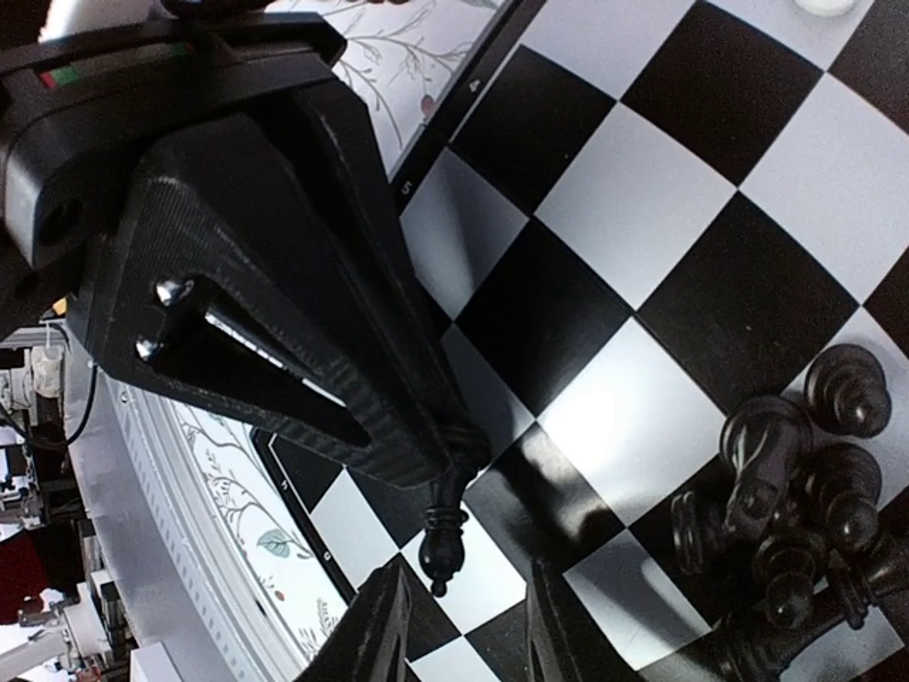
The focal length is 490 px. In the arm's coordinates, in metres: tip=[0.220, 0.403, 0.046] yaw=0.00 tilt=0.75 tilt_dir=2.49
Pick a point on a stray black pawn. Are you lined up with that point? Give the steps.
Stray black pawn: pixel (844, 475)
Going straight down, the gripper lands at: (463, 586)
Offset right in the picture ≈ 0.070 m
Offset up in the picture ≈ 0.028 m
Picture right, in the arm's axes = (cos(yaw), sin(yaw)) = (cos(0.00), sin(0.00)) = (1.000, 0.000)
Picture up, in the arm's axes = (-sin(yaw), cos(yaw)) = (0.000, 1.000)
Move = offset right × picture right + offset up × picture up = 0.070 × (1.000, 0.000) + 0.028 × (0.000, 1.000) = (0.070, 0.028) m
Goal = tip + move = (0.220, 0.403) + (0.070, 0.028) = (0.290, 0.431) m
Length of the move = √(0.070² + 0.028²) = 0.075 m
Lined up (within 0.02 m)? 0.075 ≥ 0.02, so no
